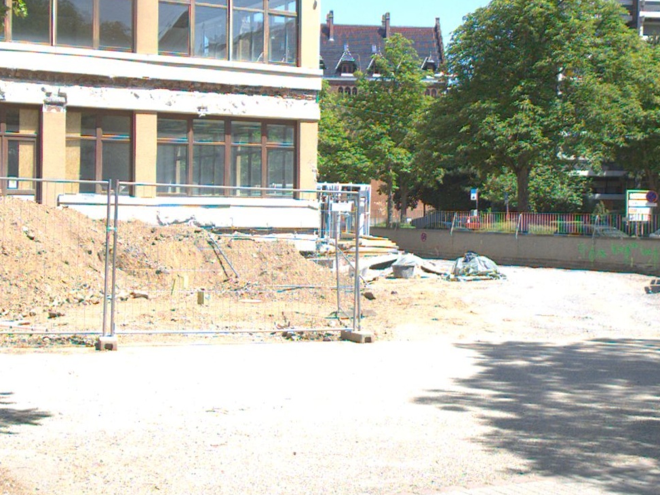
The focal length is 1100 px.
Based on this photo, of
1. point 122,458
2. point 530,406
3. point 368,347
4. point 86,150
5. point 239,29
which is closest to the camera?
point 122,458

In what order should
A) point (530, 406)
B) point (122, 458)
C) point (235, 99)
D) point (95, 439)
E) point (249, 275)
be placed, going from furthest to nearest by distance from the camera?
point (235, 99)
point (249, 275)
point (530, 406)
point (95, 439)
point (122, 458)

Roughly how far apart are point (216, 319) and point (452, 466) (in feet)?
32.6

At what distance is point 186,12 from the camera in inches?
1609

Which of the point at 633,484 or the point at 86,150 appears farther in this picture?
the point at 86,150

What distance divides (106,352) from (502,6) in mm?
34187

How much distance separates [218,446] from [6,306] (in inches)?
417

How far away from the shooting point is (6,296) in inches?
698

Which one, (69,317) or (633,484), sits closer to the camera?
(633,484)

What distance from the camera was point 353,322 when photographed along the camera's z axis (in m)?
17.8

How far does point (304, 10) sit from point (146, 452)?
3057cm

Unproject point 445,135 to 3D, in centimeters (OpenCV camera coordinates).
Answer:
(494, -455, 4669)

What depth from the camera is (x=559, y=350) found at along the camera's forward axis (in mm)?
14367

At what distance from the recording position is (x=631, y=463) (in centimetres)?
735

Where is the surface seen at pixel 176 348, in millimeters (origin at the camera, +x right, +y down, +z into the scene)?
(-1948, 1223, 13858)

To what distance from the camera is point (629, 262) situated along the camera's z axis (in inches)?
1456

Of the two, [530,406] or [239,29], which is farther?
[239,29]

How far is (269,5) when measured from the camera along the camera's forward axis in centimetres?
3627

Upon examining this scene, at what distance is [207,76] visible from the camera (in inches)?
1375

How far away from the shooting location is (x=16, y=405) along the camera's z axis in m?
9.41

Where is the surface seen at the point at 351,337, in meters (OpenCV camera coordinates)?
(0.30, 1.19, 15.29)

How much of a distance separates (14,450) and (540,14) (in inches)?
1661

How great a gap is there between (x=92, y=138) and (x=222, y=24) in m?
7.14
